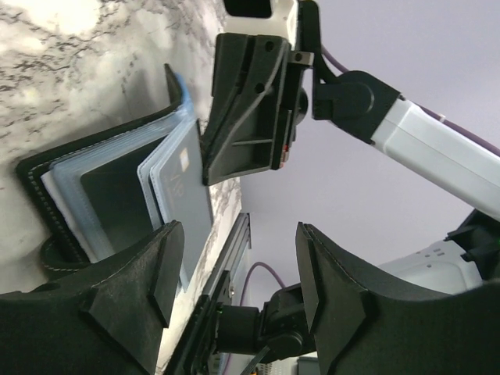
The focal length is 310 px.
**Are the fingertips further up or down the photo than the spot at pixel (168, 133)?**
In the photo, the fingertips appear further down.

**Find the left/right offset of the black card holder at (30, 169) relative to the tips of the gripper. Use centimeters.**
8.7 cm left or so.

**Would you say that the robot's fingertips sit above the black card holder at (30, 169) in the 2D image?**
No.

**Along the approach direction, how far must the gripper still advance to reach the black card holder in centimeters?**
Close to 0.8 cm.

